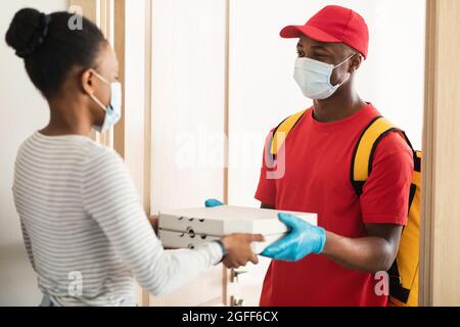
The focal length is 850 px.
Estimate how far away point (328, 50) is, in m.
2.683
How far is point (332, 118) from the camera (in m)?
2.681
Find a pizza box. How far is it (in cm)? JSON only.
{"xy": [228, 220], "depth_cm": 212.2}
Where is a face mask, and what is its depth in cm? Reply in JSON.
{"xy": [111, 106], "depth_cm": 200.8}
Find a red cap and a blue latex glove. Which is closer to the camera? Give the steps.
Red cap: at (334, 29), depth ≈ 263.0 cm
Blue latex glove: at (296, 240), depth ≈ 216.0 cm
Depths: 216.0 < 263.0
Answer: blue latex glove
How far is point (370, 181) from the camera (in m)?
2.449
